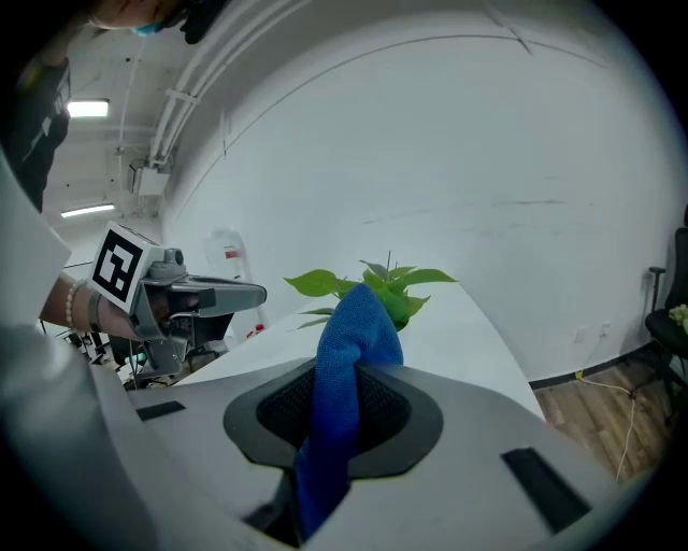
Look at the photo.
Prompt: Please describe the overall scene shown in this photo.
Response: A gripper in the foreground holds a blue cloth above a white table, with a leafy green plant just beyond it. To the left, a person's arm is beside a second gripper bearing a black-and-white square marker. The room has plain white walls, ceiling lights and exposed pipes, and a dark chair stands at the right.

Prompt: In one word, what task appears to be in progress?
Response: Cleaning

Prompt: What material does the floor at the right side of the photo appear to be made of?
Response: The floor appears to be made of wood or wood-look planks.

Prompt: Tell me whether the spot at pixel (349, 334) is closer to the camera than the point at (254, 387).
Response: No

